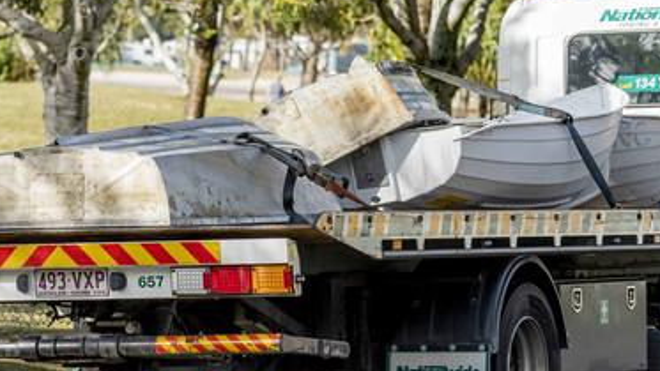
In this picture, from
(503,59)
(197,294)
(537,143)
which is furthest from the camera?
(503,59)

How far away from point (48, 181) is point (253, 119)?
1.84m

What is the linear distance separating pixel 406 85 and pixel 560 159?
1200mm

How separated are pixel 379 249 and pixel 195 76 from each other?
3251cm

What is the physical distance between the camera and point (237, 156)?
1134cm

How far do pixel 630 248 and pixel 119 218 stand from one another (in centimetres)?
337

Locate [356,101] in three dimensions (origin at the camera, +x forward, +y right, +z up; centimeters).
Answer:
(1258, 15, 47)

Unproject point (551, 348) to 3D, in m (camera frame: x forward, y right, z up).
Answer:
(13.04, 1.27, -0.94)

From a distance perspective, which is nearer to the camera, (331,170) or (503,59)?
(331,170)

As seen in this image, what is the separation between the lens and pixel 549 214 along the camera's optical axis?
1247cm

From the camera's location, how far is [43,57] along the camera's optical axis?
2522cm

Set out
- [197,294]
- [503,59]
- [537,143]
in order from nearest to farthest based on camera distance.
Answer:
[197,294]
[537,143]
[503,59]

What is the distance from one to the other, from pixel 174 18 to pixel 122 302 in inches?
2637

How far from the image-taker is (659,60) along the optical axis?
632 inches

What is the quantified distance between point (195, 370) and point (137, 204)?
1072mm

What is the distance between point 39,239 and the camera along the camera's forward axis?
11299 mm

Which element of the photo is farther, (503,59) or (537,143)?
(503,59)

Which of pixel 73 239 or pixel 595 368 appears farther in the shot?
pixel 595 368

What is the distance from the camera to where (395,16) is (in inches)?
1034

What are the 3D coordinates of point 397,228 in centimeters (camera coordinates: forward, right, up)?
(1136, 34, -22)

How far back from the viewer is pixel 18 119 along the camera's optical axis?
159ft

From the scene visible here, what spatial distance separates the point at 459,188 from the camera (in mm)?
12573

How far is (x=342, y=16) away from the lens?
44419 millimetres
